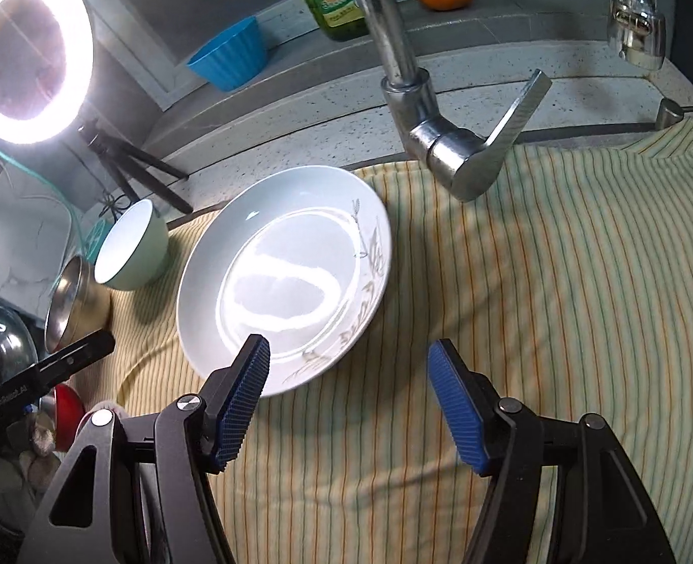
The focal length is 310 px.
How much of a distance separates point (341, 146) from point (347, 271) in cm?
18.3

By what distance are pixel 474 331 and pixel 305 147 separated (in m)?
0.291

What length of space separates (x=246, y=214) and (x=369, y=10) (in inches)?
7.48

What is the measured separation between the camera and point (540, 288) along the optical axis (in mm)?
160

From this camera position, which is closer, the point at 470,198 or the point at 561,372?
the point at 561,372

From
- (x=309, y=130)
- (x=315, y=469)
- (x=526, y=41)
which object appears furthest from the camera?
(x=309, y=130)

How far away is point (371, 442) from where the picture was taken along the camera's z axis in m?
0.165

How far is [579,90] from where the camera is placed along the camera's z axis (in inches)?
8.94

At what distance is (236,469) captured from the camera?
187 mm

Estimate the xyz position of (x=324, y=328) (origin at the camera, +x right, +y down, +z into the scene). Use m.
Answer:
(-0.014, 0.030, 0.201)

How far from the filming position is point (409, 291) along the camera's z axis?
0.191 metres

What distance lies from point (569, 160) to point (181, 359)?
0.350 m

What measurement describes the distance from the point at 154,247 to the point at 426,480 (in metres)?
0.307

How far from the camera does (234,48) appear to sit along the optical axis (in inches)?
10.94

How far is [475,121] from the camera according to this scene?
10.58 inches

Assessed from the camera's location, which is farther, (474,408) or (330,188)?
(330,188)

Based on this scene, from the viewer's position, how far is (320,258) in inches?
8.97

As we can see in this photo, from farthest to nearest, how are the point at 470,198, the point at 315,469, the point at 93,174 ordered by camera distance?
the point at 93,174 → the point at 470,198 → the point at 315,469

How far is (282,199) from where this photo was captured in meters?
0.252

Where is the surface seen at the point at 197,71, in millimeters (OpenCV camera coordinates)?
(-192, -265, 300)

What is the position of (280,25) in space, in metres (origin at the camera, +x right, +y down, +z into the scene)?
(-0.096, -0.364, 0.330)

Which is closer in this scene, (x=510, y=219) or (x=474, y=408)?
(x=474, y=408)

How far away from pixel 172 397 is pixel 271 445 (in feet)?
0.381
